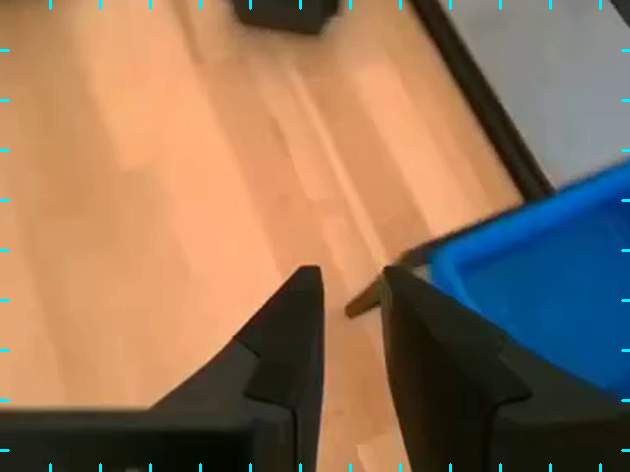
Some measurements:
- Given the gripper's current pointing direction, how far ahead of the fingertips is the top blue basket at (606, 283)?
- 192 mm
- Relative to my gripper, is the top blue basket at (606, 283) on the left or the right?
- right
